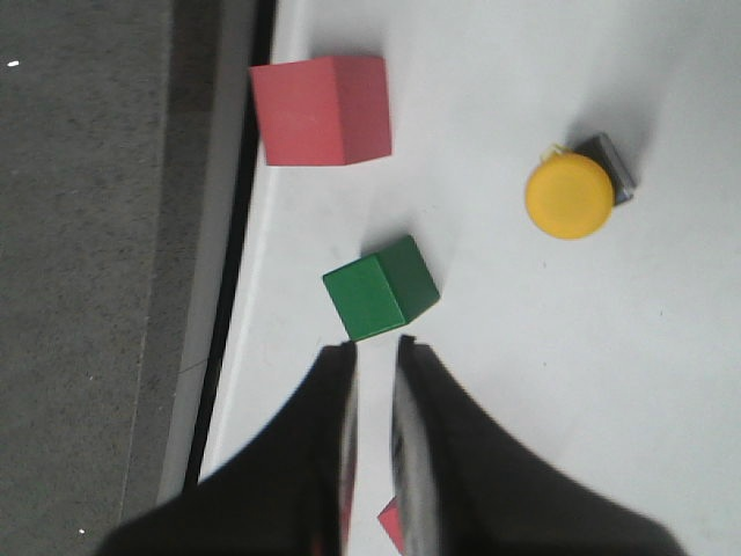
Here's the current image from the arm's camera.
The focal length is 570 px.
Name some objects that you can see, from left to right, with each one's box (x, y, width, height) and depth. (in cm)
1. red cube: [250, 56, 141, 110]; 31.8 cm
2. green cube: [323, 235, 117, 106]; 34.4 cm
3. yellow ball: [526, 153, 88, 86]; 24.7 cm

